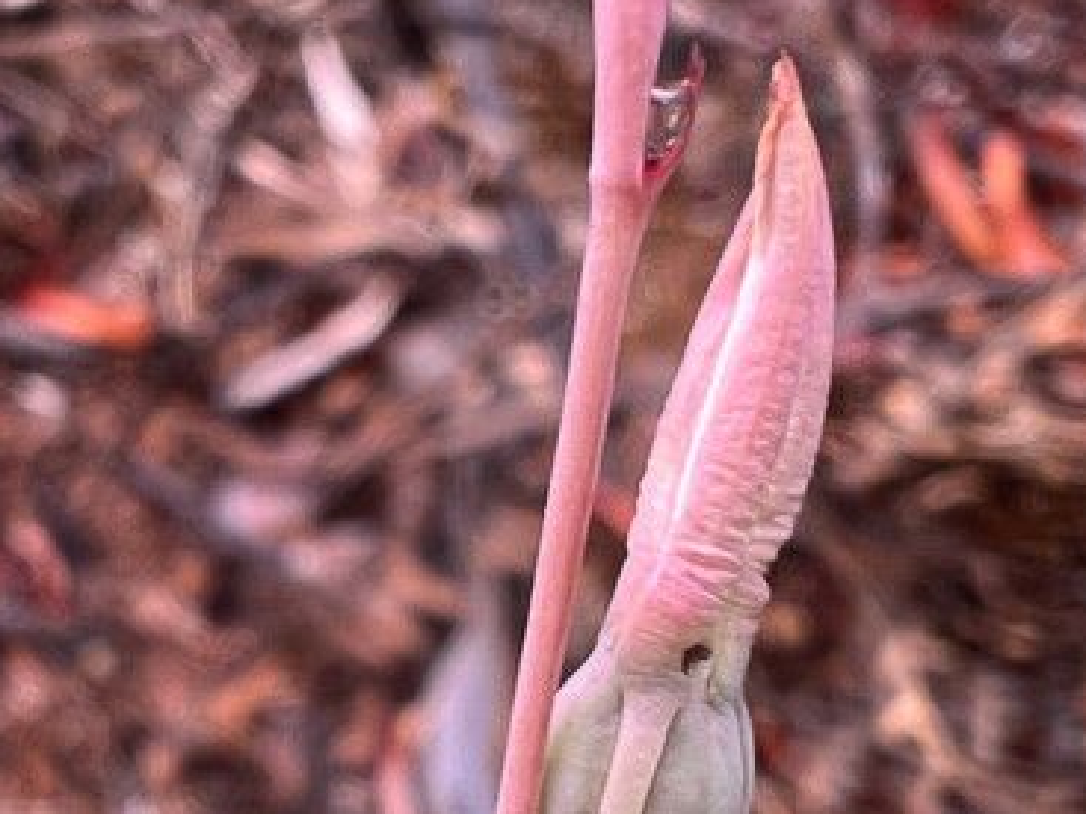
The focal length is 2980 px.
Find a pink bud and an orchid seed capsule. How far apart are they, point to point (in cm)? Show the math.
Pink bud: at (738, 418), depth ≈ 8.5 cm
Orchid seed capsule: at (682, 637), depth ≈ 8.9 cm
Difference in the image plane ≈ 0.6 cm
Depth difference = 8.9 - 8.5 = 0.4 cm
Straight-line distance = √(difference in the image plane² + depth difference²) = √(0.6² + 0.4²) = 0.7 cm
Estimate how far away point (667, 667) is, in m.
0.090
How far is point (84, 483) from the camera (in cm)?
16.3
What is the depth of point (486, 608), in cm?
15.3
